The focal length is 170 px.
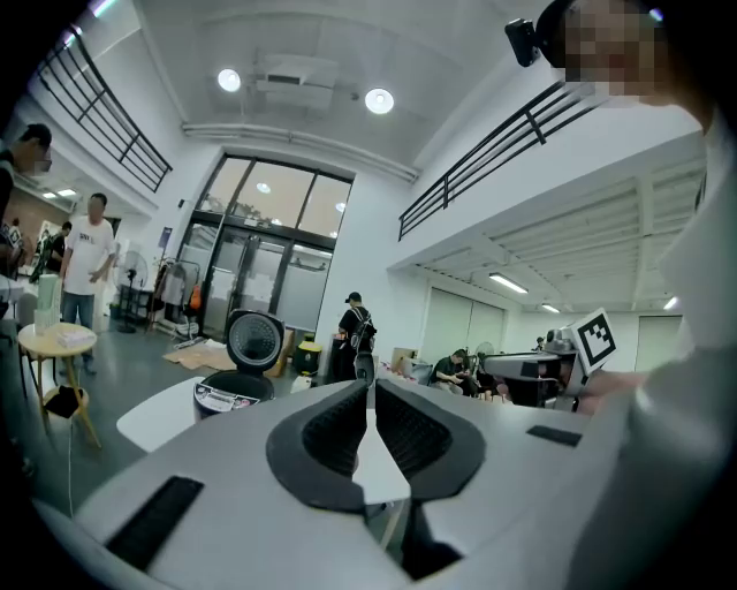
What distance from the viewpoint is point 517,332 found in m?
4.926

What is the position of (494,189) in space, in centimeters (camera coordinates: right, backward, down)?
(122.1, -132.9, -102.0)

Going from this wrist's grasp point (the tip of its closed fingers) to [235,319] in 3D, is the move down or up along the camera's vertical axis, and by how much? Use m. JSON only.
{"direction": "down", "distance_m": 0.058}

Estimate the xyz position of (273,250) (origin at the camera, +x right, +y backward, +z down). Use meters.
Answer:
(-1.991, -3.278, -0.895)

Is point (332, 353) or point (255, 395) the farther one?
point (332, 353)

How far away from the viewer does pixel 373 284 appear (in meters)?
3.594

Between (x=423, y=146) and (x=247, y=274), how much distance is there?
460.3 cm

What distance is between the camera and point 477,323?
4.537 metres

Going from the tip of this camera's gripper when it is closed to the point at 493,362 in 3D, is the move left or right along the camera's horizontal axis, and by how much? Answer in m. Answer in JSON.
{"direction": "right", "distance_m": 0.156}

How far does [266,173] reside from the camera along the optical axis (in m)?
3.289

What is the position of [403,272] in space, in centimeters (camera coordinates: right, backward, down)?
(75.7, -380.3, -47.4)

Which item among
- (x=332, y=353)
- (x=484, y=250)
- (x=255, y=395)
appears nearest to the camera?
(x=255, y=395)

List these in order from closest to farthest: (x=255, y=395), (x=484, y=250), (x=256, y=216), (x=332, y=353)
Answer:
(x=255, y=395) → (x=484, y=250) → (x=332, y=353) → (x=256, y=216)

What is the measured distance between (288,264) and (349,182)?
8.234 feet

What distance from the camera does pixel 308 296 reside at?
3459mm

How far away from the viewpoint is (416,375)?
3.154 meters

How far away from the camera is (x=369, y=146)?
325.6 centimetres

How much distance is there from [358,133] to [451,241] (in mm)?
3237

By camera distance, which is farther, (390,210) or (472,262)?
(390,210)

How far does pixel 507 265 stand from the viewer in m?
2.222

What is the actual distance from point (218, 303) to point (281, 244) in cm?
179.3

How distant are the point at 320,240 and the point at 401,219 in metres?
1.867

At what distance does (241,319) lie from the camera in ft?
2.106

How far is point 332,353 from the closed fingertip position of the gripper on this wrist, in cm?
271.5

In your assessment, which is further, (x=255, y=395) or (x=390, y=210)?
(x=390, y=210)

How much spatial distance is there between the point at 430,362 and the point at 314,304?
3.003 meters

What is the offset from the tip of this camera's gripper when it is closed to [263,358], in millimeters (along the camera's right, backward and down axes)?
(-485, -571, 240)
